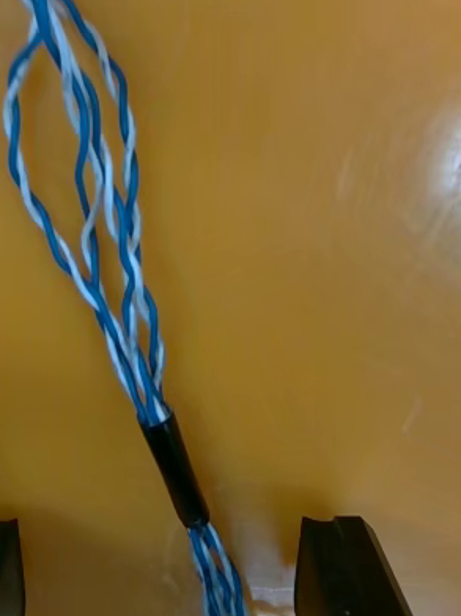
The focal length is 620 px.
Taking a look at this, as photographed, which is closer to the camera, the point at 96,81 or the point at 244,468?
the point at 96,81

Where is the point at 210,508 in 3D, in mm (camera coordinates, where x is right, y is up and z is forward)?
(-4, -34, 113)

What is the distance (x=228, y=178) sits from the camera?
0.096 metres

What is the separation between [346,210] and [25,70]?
0.054 m

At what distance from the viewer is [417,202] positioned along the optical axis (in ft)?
0.328

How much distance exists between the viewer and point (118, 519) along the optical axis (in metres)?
0.112

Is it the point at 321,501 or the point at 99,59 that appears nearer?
the point at 99,59

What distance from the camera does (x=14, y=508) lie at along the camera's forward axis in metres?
0.109

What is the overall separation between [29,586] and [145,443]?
1.40 inches

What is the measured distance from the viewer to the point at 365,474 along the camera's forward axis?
0.114 m

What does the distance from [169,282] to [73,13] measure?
0.044m

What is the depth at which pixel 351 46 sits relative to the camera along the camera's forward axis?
3.60 inches

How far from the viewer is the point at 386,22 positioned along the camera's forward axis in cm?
9.1

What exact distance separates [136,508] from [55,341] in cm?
3.3

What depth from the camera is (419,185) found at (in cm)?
9.9

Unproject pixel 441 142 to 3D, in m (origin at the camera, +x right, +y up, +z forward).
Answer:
(0.032, 0.026, 0.097)

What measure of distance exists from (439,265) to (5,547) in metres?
0.084

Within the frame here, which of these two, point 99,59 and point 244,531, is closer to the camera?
point 99,59

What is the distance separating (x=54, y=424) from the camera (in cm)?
10.5

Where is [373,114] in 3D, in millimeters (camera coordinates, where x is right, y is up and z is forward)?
(22, 30, 95)
